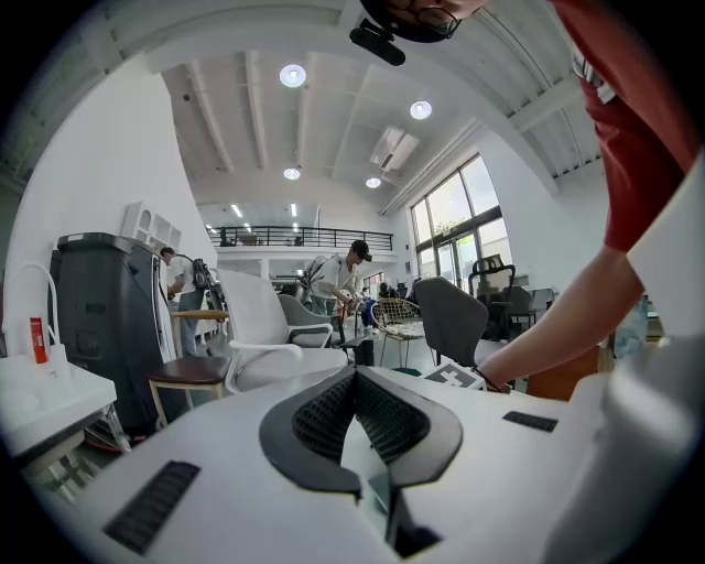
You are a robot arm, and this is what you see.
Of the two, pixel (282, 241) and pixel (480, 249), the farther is pixel (282, 241).
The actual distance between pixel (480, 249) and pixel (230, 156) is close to 828 centimetres.
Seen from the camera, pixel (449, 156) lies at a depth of 344 centimetres.
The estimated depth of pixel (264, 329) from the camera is 73 centimetres.
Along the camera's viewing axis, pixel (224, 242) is 506 centimetres out.
